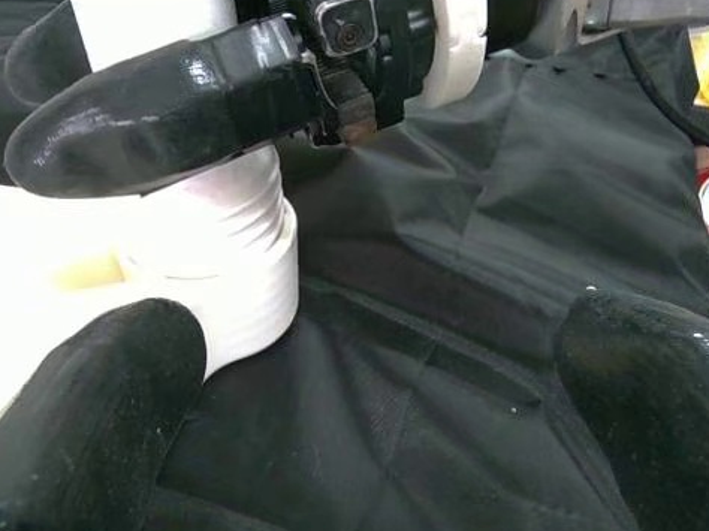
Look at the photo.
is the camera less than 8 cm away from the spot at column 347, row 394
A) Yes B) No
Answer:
B)
